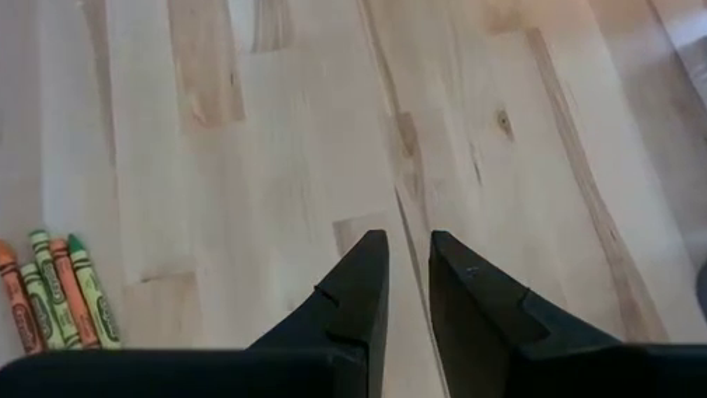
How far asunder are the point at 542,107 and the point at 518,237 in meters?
0.09

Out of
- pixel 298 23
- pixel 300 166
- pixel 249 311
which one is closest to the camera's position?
pixel 249 311

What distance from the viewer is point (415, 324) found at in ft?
0.91

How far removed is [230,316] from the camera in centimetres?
27.9

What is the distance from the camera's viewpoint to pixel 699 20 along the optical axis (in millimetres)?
322

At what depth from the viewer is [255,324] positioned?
0.28 metres

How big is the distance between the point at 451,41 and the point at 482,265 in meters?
0.27

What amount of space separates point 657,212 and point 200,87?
12.42 inches

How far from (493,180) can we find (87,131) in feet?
0.89

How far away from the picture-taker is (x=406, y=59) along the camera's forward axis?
317 millimetres

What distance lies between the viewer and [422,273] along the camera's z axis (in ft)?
0.93

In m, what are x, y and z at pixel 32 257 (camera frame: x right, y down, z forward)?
(-0.196, 0.035, 0.288)

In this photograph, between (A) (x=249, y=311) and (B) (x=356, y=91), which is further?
(B) (x=356, y=91)

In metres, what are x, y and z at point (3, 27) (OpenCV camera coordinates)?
(-0.247, -0.121, 0.326)

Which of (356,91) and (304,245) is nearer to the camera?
(304,245)

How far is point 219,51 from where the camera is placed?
0.32 metres

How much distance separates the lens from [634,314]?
0.901 ft

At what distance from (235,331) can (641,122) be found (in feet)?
0.98

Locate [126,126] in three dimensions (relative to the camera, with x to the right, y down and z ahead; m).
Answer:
(-0.150, -0.048, 0.307)

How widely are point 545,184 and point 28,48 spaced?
1.202ft

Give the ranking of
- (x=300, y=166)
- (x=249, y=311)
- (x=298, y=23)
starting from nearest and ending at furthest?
1. (x=249, y=311)
2. (x=300, y=166)
3. (x=298, y=23)

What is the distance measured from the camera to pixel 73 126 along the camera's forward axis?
30.8 centimetres

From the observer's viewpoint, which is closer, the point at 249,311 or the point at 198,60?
the point at 249,311
